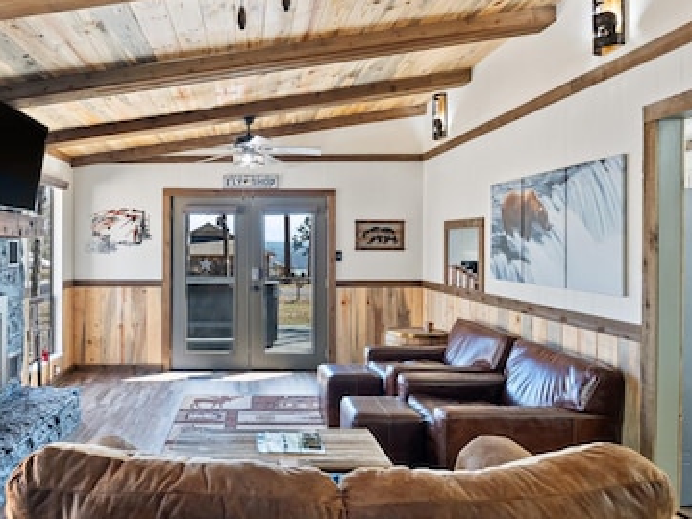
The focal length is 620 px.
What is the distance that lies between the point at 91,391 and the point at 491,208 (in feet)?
13.5

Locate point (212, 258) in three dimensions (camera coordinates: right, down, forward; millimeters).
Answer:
(-1549, -11, 6960)

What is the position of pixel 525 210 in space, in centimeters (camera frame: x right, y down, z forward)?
(126, -36, 474)

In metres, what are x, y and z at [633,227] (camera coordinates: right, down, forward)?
(1.49, -0.17, 3.57)

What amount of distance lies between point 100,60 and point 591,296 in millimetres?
3365

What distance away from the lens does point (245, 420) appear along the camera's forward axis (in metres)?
5.03

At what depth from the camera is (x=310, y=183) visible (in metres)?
7.14

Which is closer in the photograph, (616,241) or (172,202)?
(616,241)

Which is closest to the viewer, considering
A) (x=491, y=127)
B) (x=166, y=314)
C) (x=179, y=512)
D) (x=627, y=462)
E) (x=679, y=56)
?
(x=179, y=512)

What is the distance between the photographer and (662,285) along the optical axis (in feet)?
11.1

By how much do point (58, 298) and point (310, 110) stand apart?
3.35 metres

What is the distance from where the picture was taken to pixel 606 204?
3.78 metres

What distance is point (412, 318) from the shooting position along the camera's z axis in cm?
734

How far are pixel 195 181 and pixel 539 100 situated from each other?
150 inches

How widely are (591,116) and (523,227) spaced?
103 cm

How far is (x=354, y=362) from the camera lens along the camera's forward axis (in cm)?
725

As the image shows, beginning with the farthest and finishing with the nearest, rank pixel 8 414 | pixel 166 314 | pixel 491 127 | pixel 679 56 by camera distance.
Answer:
pixel 166 314 > pixel 491 127 > pixel 8 414 > pixel 679 56

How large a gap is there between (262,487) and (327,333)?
19.1 feet

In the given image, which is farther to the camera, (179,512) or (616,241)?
(616,241)

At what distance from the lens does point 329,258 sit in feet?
23.6

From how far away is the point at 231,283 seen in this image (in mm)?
6992

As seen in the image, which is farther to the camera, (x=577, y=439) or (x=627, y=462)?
(x=577, y=439)

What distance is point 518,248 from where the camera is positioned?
16.0 ft
